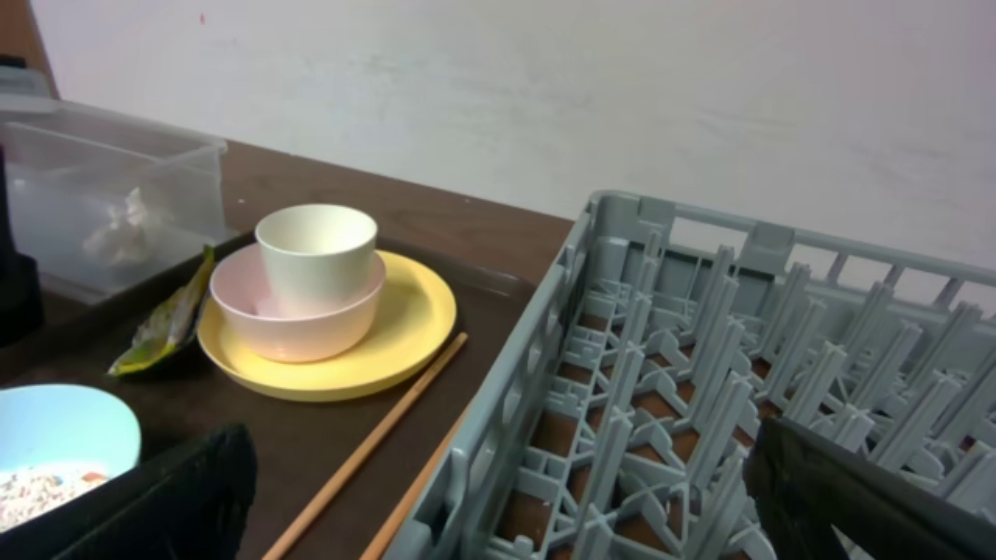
- left or right from the jaws to the white cup at (316,238): left
- required lateral move for the dark brown serving tray at (184,402): left
- the dark brown serving tray at (184,402) ahead of fingertips along the gripper's pointing direction: 17.7 cm
- the yellow plate at (402,341) distance from lens: 37.7 cm
